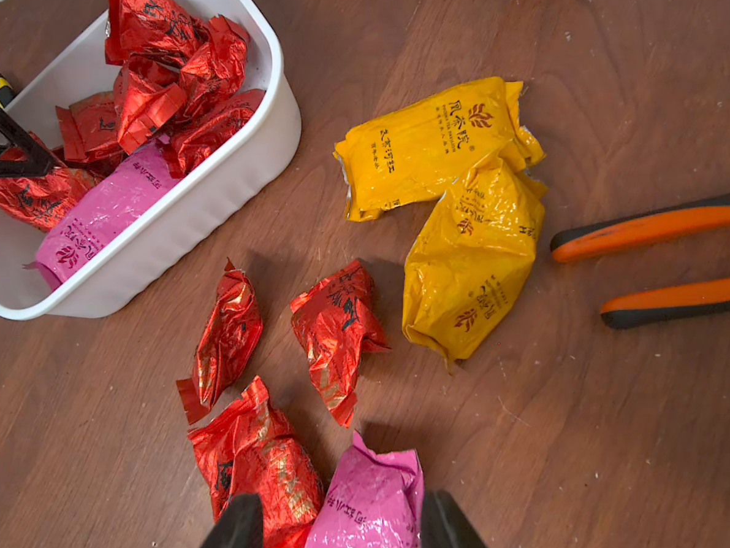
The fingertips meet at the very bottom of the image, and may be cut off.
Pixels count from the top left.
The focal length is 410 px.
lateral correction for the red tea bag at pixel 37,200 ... left
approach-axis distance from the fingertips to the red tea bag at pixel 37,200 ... 23.0 cm
